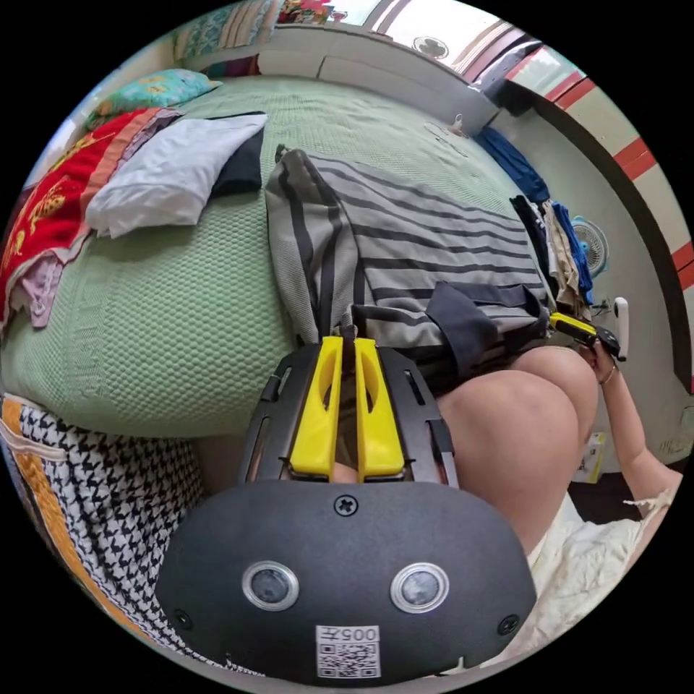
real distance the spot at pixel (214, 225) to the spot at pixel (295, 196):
0.098 metres
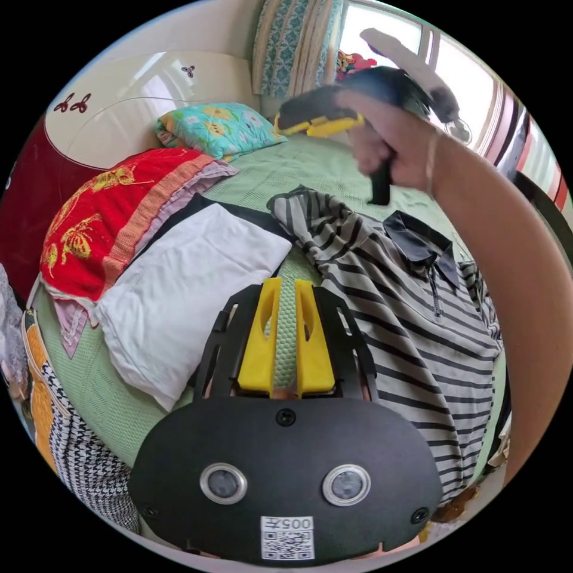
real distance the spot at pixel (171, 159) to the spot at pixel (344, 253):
0.524 metres
